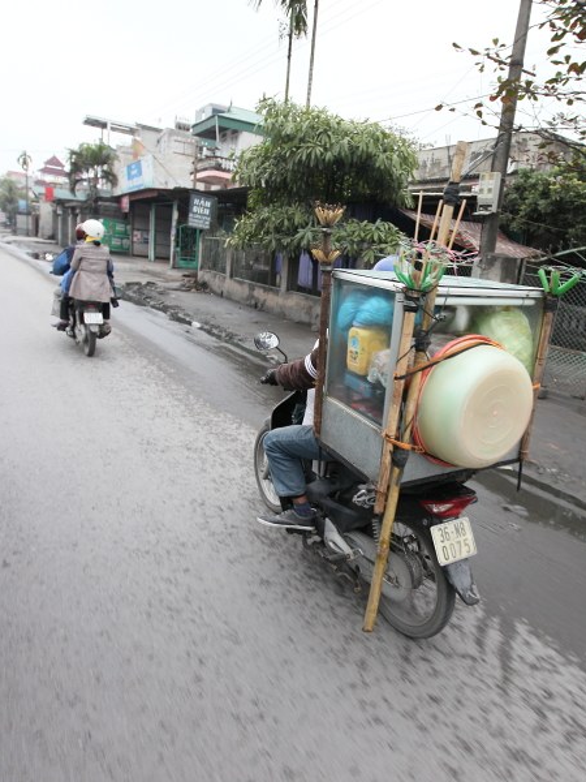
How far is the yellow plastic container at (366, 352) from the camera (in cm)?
267.2
